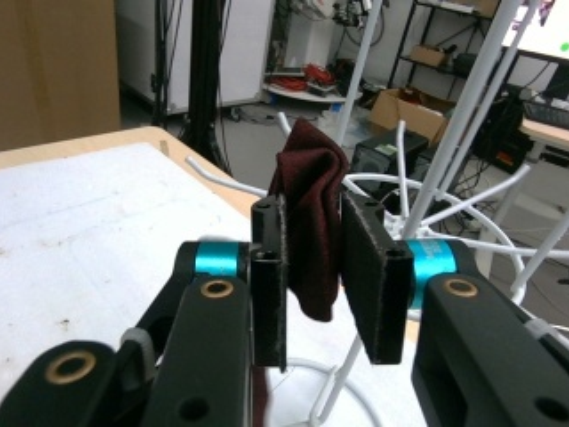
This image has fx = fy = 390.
pixel (338, 18) distance from lens	2.846 m
further back: pixel (242, 314) or the dark red cloth	the dark red cloth
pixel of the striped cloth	not in view
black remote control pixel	not in this picture
